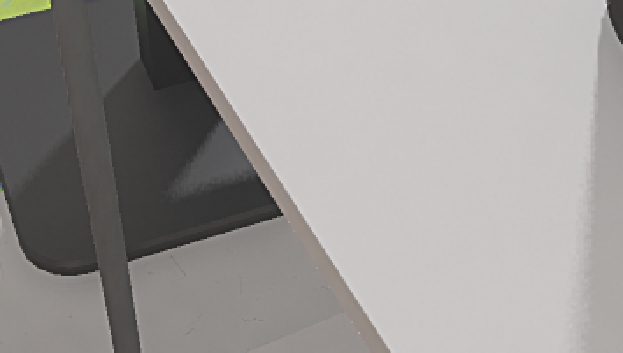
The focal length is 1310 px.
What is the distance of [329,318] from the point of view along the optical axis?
1.823 feet

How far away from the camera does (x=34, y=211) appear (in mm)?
591

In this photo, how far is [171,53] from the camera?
62.8 cm

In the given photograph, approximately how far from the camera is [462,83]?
0.849 ft

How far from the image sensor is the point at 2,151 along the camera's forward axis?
615 mm

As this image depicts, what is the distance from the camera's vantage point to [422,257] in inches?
9.06
